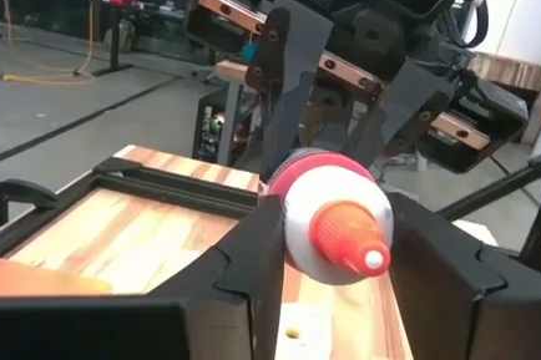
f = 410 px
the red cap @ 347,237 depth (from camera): 83 mm
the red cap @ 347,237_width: 13 mm
